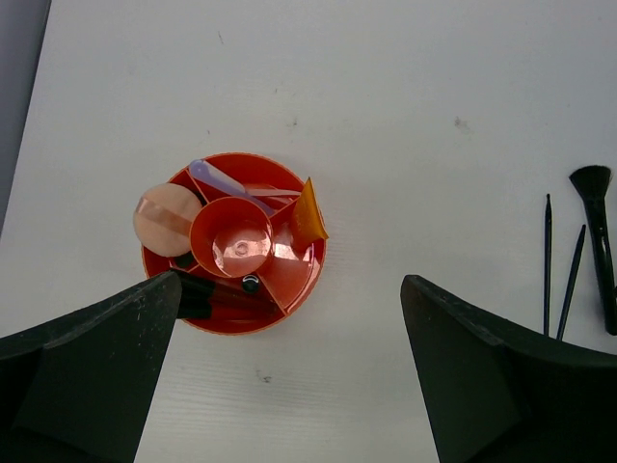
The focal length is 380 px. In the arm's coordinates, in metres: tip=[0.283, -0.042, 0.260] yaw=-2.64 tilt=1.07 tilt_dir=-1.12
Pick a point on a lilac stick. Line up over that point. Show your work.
Lilac stick: at (224, 181)
Spot straight below the gripper: (280, 294)
Error right in the picture ≈ -0.048 m
Error up in the picture ≈ 0.093 m
Picture right, in the arm's axes = (cos(yaw), sin(yaw)) = (cos(-2.64), sin(-2.64)) = (-0.877, -0.481)
Picture up, in the arm's axes = (-sin(yaw), cos(yaw)) = (0.481, -0.877)
Move = error right × picture right + error up × picture up = -0.048 × (-0.877, -0.481) + 0.093 × (0.481, -0.877) = (0.087, -0.058) m
Target = tip + move = (0.283, -0.042) + (0.087, -0.058) = (0.370, -0.100) m
Length of the move = √(0.087² + (-0.058)²) = 0.105 m
Lined up before the move (within 0.02 m)? 0.105 ≥ 0.02, so no
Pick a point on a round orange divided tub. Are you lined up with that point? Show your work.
Round orange divided tub: at (307, 279)
Spot straight below the gripper: (280, 294)
Error right in the picture ≈ 0.021 m
Error up in the picture ≈ 0.012 m
Picture right, in the arm's axes = (cos(yaw), sin(yaw)) = (cos(-2.64), sin(-2.64)) = (-0.877, -0.481)
Picture up, in the arm's axes = (-sin(yaw), cos(yaw)) = (0.481, -0.877)
Move = error right × picture right + error up × picture up = 0.021 × (-0.877, -0.481) + 0.012 × (0.481, -0.877) = (-0.013, -0.021) m
Target = tip + move = (0.283, -0.042) + (-0.013, -0.021) = (0.270, -0.063) m
Length of the move = √((-0.013)² + (-0.021)²) = 0.025 m
Lined up (within 0.02 m)? 0.025 ≥ 0.02, so no
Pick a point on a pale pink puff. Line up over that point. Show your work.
Pale pink puff: at (161, 215)
Spot straight below the gripper: (280, 294)
Error right in the picture ≈ -0.094 m
Error up in the picture ≈ 0.058 m
Picture right, in the arm's axes = (cos(yaw), sin(yaw)) = (cos(-2.64), sin(-2.64)) = (-0.877, -0.481)
Picture up, in the arm's axes = (-sin(yaw), cos(yaw)) = (0.481, -0.877)
Move = error right × picture right + error up × picture up = -0.094 × (-0.877, -0.481) + 0.058 × (0.481, -0.877) = (0.110, -0.006) m
Target = tip + move = (0.283, -0.042) + (0.110, -0.006) = (0.393, -0.048) m
Length of the move = √(0.110² + (-0.006)²) = 0.110 m
Lined up before the move (within 0.02 m)? 0.110 ≥ 0.02, so no
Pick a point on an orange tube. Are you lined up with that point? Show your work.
Orange tube: at (308, 212)
Spot straight below the gripper: (280, 294)
Error right in the picture ≈ 0.018 m
Error up in the picture ≈ 0.056 m
Picture right, in the arm's axes = (cos(yaw), sin(yaw)) = (cos(-2.64), sin(-2.64)) = (-0.877, -0.481)
Picture up, in the arm's axes = (-sin(yaw), cos(yaw)) = (0.481, -0.877)
Move = error right × picture right + error up × picture up = 0.018 × (-0.877, -0.481) + 0.056 × (0.481, -0.877) = (0.011, -0.058) m
Target = tip + move = (0.283, -0.042) + (0.011, -0.058) = (0.294, -0.100) m
Length of the move = √(0.011² + (-0.058)²) = 0.059 m
Lined up (within 0.02 m)? 0.059 ≥ 0.02, so no
